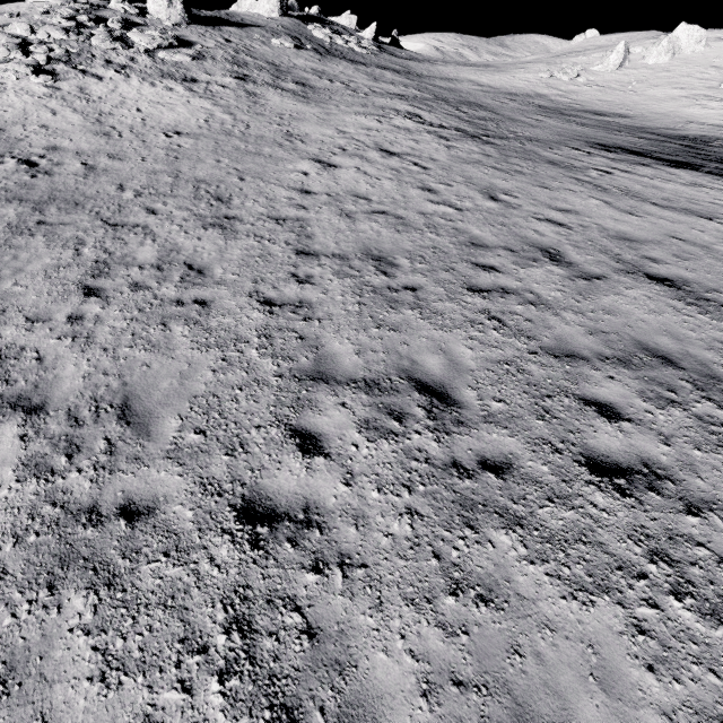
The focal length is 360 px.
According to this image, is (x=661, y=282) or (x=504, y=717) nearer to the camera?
(x=504, y=717)

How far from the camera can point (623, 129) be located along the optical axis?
23.9m

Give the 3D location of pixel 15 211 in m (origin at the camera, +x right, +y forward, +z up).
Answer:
(-9.46, 9.88, 4.09)

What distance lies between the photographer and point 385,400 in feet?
16.9

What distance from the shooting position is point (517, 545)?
3.71 m

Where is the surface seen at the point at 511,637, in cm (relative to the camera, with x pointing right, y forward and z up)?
(130, 314, -240)

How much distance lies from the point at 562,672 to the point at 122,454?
5026 millimetres

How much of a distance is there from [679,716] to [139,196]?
47.2 feet

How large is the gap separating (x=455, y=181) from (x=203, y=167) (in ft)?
29.0

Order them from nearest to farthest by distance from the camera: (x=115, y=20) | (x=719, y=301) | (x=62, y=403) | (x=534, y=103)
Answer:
(x=62, y=403), (x=719, y=301), (x=115, y=20), (x=534, y=103)

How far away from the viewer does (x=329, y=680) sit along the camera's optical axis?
2928 mm

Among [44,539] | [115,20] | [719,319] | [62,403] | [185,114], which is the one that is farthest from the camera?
[115,20]

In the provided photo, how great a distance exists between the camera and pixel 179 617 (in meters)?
3.24

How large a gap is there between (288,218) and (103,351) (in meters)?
5.97

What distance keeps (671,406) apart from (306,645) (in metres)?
5.57

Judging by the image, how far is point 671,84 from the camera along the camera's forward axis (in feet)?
114

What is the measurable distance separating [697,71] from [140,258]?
5340 cm

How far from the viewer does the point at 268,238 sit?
8984mm

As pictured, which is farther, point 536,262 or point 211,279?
point 536,262

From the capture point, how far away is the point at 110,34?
2392 cm

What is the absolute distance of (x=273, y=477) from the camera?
4254 mm

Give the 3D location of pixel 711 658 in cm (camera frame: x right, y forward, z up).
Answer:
(295, 305, -250)

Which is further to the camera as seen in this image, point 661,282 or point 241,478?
point 661,282
